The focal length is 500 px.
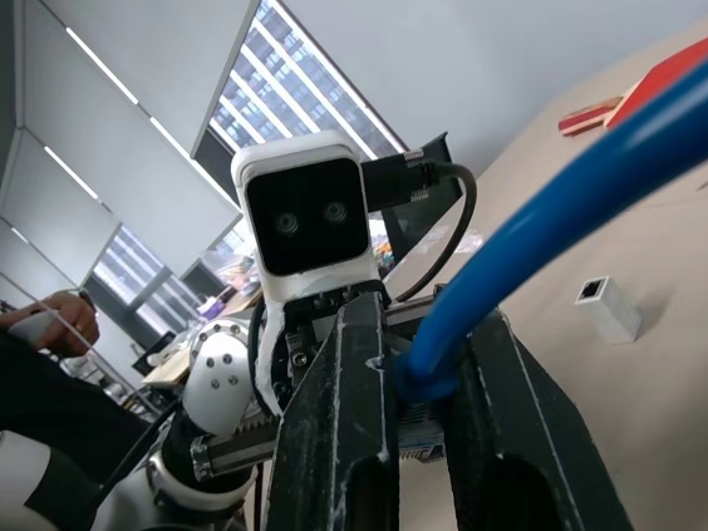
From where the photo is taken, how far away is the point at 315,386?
68 millimetres

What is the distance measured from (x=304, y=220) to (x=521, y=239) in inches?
5.16

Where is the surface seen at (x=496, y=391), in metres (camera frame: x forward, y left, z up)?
(0.064, -0.018, -0.016)

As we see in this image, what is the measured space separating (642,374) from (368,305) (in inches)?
8.64

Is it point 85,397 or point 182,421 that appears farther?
point 85,397

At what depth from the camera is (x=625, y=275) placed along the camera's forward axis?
315 millimetres

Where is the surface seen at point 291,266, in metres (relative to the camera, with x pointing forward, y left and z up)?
(0.183, 0.023, 0.000)

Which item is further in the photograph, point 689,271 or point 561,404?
point 689,271

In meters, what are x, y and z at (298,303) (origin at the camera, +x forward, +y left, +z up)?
(0.185, 0.021, -0.014)

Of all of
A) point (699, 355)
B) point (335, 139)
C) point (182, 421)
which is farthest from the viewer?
point (182, 421)

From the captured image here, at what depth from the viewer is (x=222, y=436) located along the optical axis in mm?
298

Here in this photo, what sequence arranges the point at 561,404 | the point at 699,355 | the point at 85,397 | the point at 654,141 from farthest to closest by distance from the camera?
the point at 85,397, the point at 699,355, the point at 561,404, the point at 654,141

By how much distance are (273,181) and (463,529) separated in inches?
4.97

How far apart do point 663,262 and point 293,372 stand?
9.51 inches

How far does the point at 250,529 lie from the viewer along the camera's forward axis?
0.433 meters

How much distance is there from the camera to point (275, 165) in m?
0.166

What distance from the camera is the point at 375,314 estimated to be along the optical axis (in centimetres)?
8.1

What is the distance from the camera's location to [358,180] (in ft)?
0.579

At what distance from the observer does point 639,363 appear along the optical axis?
252 mm

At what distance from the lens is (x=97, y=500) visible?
0.310 m

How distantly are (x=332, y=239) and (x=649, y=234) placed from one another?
252mm

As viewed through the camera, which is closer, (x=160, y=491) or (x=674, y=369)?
(x=674, y=369)

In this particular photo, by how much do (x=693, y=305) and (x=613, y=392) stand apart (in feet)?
0.205
